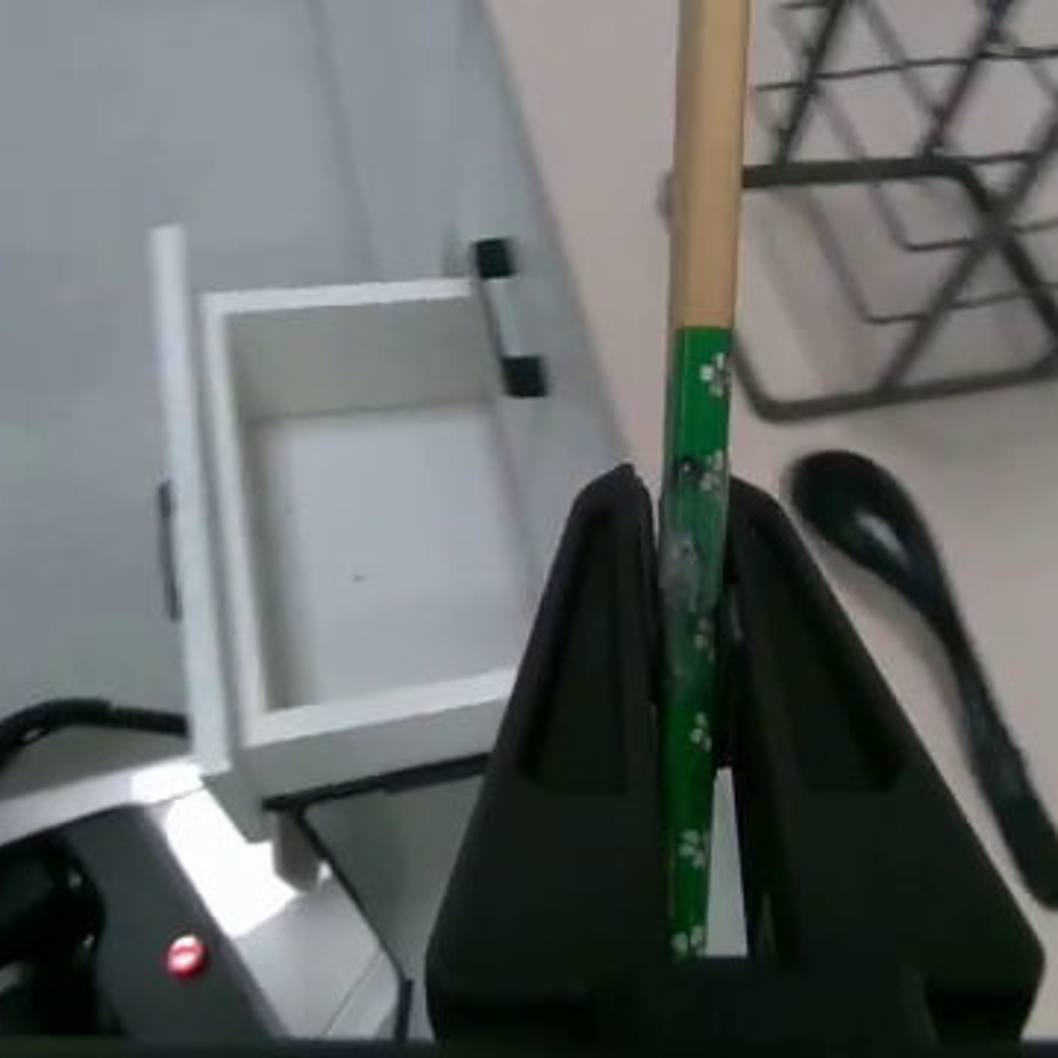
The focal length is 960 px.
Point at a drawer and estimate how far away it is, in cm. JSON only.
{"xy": [357, 559], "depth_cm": 73.3}
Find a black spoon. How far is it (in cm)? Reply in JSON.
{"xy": [853, 504], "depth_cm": 32.0}
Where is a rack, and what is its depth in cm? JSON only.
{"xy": [1030, 86], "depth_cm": 49.2}
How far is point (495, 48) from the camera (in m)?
0.432
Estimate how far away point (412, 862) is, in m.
0.948
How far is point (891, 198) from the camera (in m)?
0.420
